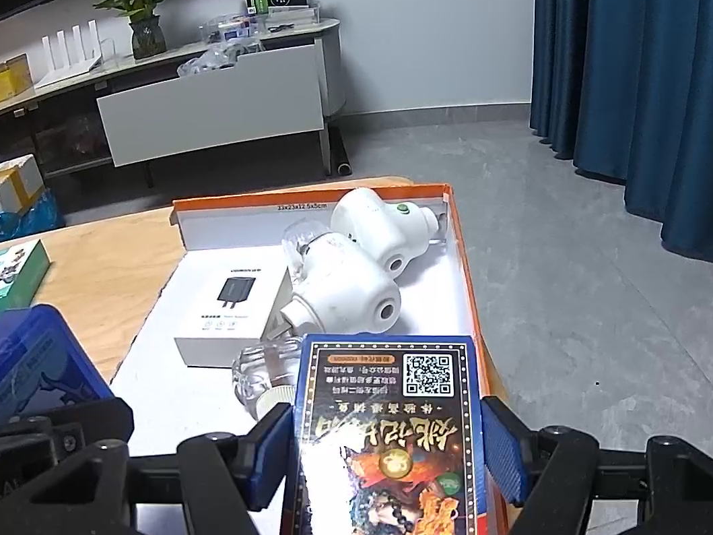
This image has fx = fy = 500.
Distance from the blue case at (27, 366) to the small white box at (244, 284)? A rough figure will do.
8 inches
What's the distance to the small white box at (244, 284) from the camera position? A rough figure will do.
12 inches
